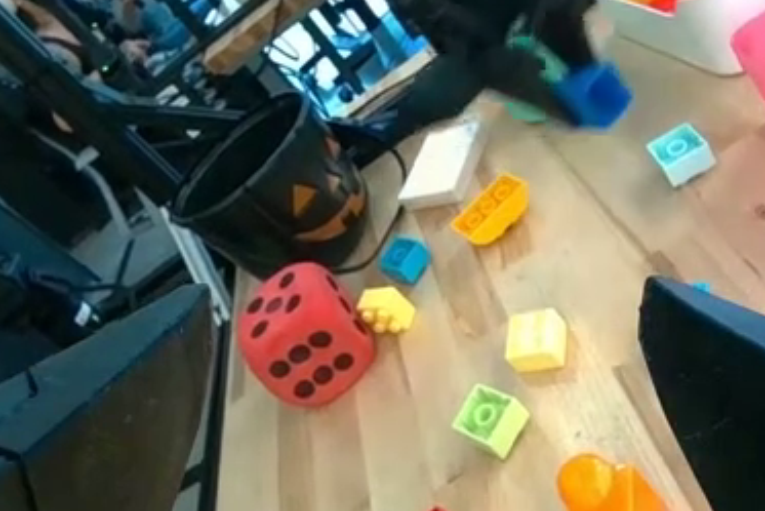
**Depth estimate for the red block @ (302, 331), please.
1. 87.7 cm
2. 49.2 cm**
2. 49.2 cm

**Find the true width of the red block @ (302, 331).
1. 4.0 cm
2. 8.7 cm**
2. 8.7 cm

